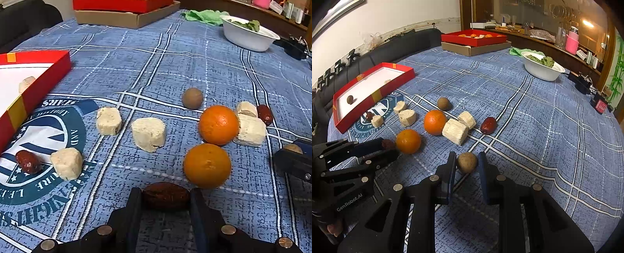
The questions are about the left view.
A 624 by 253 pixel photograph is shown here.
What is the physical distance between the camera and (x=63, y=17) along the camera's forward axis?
1235mm

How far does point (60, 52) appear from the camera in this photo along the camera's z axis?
244mm

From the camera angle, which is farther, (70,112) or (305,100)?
(305,100)

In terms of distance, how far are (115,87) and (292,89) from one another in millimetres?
282

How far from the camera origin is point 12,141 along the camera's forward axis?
0.500 feet

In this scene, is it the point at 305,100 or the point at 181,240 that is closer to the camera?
the point at 181,240

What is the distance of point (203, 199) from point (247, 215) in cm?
4.8

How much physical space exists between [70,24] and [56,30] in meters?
0.062

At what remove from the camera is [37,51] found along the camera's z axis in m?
0.248

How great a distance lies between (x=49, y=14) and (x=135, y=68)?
1.222m

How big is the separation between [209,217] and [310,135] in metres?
0.200

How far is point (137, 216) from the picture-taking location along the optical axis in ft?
0.305

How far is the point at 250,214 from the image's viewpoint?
11.6 cm

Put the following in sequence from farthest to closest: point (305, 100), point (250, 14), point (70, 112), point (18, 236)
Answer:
point (250, 14)
point (305, 100)
point (70, 112)
point (18, 236)

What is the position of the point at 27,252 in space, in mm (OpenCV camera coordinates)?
(-87, 81, 85)

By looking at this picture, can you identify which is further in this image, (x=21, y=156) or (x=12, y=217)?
(x=21, y=156)

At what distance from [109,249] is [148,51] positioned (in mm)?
299

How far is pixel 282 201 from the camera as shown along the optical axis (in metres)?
0.122

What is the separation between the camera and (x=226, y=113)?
15.0cm

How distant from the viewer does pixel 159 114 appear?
0.620 feet

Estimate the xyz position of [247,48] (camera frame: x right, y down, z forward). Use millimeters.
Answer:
(200, -178, 364)

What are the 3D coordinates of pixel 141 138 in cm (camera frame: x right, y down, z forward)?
(-1.1, 1.0, 14.9)

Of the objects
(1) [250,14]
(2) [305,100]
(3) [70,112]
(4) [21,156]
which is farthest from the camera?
(1) [250,14]
